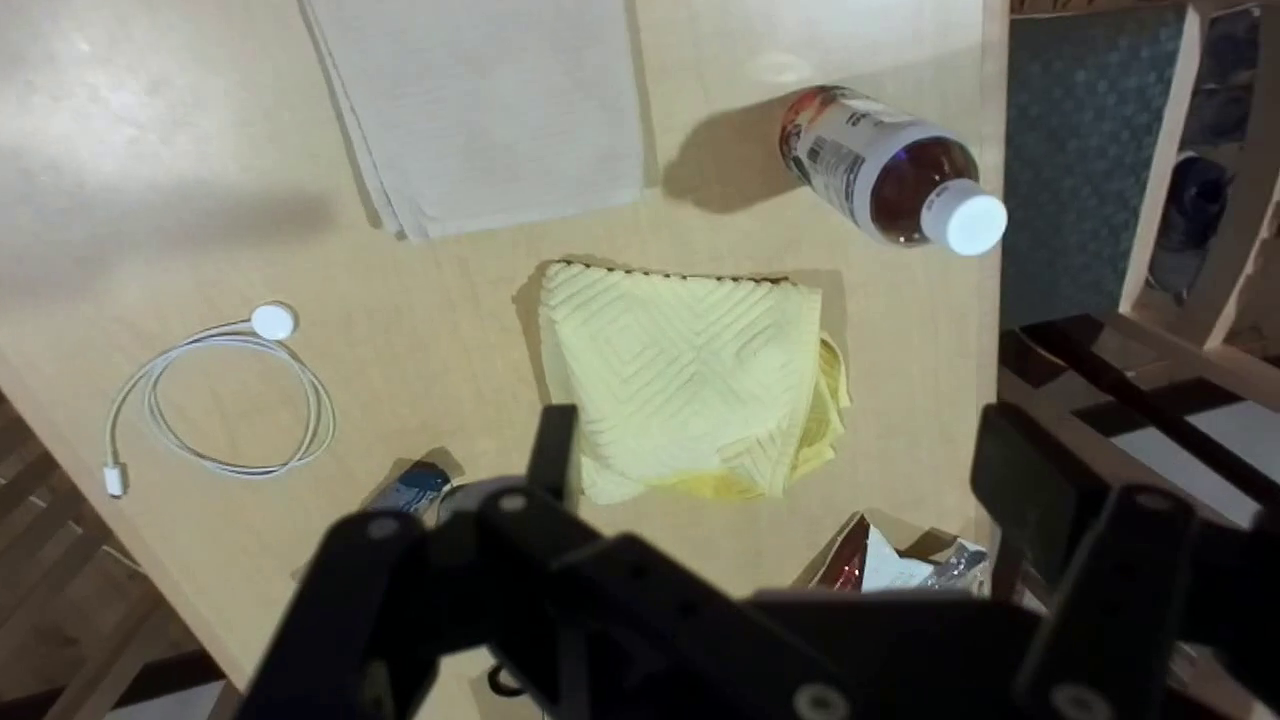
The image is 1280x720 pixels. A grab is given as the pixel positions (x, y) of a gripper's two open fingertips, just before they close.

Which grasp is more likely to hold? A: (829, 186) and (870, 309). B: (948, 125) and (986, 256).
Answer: B

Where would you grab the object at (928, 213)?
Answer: [[948, 127], [984, 257]]

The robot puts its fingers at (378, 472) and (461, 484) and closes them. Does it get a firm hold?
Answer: Yes

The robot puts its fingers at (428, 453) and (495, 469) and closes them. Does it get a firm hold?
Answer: No

